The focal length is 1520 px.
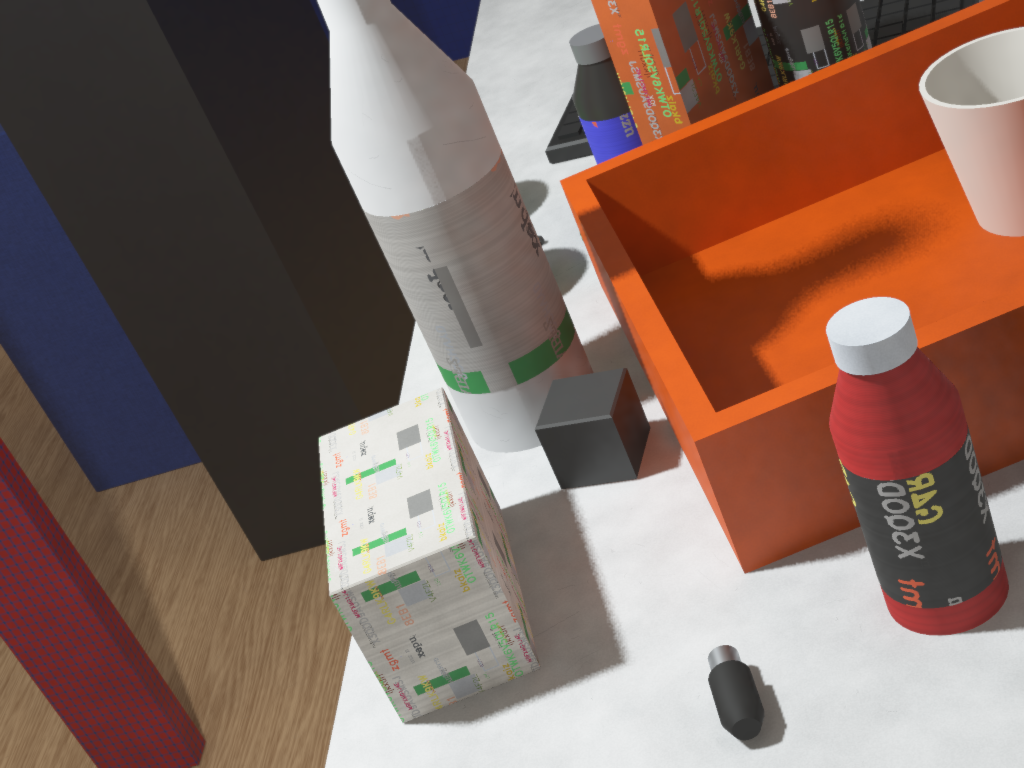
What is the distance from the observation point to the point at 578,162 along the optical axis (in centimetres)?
108.7

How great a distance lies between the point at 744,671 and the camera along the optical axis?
0.597m

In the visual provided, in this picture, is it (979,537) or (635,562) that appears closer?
(979,537)

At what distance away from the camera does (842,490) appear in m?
0.653

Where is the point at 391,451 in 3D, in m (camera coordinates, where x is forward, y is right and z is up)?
(0.702, -0.056, -0.031)

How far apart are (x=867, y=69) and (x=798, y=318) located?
0.165 metres

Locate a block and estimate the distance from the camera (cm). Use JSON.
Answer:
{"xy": [593, 429], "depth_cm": 73.8}

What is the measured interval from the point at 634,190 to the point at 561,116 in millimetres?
301

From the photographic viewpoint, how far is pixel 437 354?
794mm

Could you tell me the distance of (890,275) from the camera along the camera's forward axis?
0.812m

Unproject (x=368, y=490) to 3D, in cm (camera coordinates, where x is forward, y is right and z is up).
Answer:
(68.2, -6.4, -4.8)

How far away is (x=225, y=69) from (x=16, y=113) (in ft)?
0.987

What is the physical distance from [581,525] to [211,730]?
161.4 centimetres

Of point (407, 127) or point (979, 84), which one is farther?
point (979, 84)

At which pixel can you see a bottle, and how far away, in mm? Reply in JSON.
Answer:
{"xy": [912, 474], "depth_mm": 552}

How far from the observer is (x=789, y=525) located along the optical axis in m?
0.657

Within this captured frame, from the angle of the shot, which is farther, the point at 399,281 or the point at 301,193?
the point at 301,193

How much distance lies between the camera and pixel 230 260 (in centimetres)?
221.5

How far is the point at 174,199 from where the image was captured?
2165mm
